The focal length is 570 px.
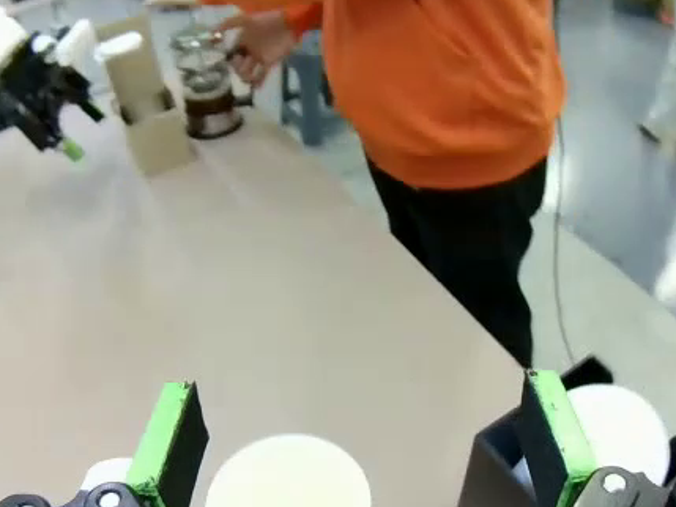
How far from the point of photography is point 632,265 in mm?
1871

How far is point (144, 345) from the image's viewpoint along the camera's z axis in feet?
1.941

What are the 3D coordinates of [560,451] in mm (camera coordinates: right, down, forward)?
(44, 39, 103)

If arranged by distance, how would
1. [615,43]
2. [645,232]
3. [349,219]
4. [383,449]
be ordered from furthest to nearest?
1. [615,43]
2. [645,232]
3. [349,219]
4. [383,449]

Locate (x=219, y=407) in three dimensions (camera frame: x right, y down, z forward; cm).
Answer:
(-11.2, 14.7, 52.7)

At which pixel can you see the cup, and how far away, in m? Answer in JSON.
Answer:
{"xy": [289, 506], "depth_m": 0.306}

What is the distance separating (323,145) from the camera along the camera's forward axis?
8.528 feet

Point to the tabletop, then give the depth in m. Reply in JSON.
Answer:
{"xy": [141, 310], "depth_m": 0.631}

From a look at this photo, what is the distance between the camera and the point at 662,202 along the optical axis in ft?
6.962

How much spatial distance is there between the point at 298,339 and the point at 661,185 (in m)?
2.218

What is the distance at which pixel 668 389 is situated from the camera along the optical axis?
1459 mm

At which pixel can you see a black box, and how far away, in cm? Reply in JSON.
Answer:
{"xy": [500, 496], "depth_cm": 33.3}

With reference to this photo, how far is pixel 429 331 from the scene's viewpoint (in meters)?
0.580

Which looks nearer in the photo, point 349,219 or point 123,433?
point 123,433

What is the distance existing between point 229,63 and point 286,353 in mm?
515

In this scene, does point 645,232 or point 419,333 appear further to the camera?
point 645,232

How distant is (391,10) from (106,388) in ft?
1.733

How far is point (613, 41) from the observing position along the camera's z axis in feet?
11.236

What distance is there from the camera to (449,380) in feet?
1.741

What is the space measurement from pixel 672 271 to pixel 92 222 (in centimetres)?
188.7
